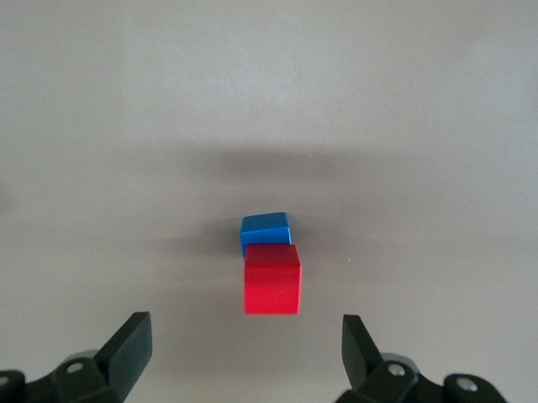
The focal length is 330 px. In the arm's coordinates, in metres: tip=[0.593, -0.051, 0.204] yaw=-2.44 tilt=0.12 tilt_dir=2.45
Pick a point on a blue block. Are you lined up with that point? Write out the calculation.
Blue block: pixel (262, 228)
Spot straight below the gripper: (255, 220)
Error right in the image ≈ 0.007 m
Error up in the image ≈ -0.004 m
Image right, in the arm's axes = (cos(yaw), sin(yaw)) = (cos(-2.44), sin(-2.44)) = (-0.764, -0.645)
Image up, in the arm's axes = (-sin(yaw), cos(yaw)) = (0.645, -0.764)
Move = error right * image right + error up * image up = 0.007 * (-0.764, -0.645) + (-0.004) * (0.645, -0.764) = (-0.008, -0.001) m
New position = tip + move = (0.593, -0.051) + (-0.008, -0.001) = (0.585, -0.052) m
Distance to move = sqrt((-0.008)^2 + (-0.001)^2) = 0.008 m
Lined up (within 0.02 m)? 0.008 < 0.02, so yes
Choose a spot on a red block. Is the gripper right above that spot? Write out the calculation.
Red block: pixel (273, 269)
Spot straight below the gripper: (255, 220)
Error right in the image ≈ 0.015 m
Error up in the image ≈ -0.024 m
Image right, in the arm's axes = (cos(yaw), sin(yaw)) = (cos(-2.44), sin(-2.44)) = (-0.764, -0.645)
Image up, in the arm's axes = (-sin(yaw), cos(yaw)) = (0.645, -0.764)
Move = error right * image right + error up * image up = 0.015 * (-0.764, -0.645) + (-0.024) * (0.645, -0.764) = (-0.027, 0.009) m
New position = tip + move = (0.593, -0.051) + (-0.027, 0.009) = (0.566, -0.042) m
Distance to move = sqrt((-0.027)^2 + 0.009^2) = 0.028 m
Lined up (within 0.02 m)? 0.028 >= 0.02, so no
